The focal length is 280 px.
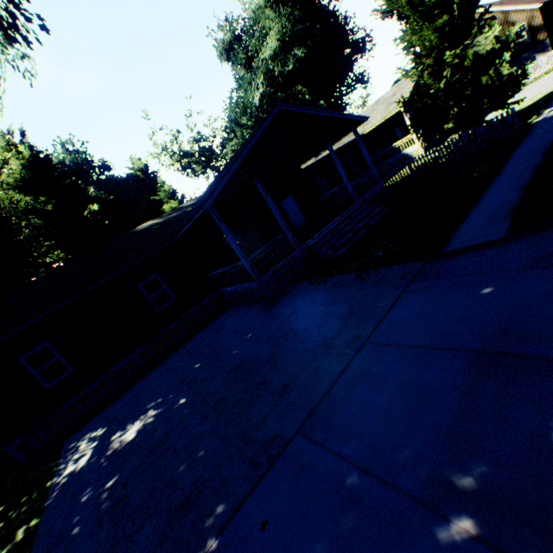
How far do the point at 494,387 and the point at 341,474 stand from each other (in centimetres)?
211

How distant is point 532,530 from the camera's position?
2.16 m

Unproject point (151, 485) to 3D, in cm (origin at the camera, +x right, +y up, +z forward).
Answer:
(-243, -405, 537)

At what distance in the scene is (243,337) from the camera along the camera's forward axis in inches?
380

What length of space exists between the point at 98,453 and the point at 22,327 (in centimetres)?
548

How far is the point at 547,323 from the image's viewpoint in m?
3.64

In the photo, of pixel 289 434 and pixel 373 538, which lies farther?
pixel 289 434

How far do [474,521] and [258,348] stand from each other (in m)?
6.16

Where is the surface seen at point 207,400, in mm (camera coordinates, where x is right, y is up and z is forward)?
(-1762, -3181, 7094)

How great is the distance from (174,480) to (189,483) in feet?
1.64

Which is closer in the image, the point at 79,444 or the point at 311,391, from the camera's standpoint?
the point at 311,391

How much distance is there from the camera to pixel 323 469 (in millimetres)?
3611

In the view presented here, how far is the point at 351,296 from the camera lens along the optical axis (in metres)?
7.71

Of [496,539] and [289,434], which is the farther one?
[289,434]

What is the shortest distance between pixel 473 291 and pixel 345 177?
10780 millimetres

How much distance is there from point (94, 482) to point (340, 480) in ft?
21.7

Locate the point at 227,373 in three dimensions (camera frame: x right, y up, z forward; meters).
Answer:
(-1.38, -2.75, 7.82)

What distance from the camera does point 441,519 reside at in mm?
2500

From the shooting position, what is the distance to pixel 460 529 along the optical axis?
2383 mm

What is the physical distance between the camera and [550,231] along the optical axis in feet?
17.2

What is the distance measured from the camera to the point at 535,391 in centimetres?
301

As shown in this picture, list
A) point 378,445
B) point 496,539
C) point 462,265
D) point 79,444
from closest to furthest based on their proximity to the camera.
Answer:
point 496,539
point 378,445
point 462,265
point 79,444

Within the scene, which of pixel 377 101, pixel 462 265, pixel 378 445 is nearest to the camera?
pixel 378 445
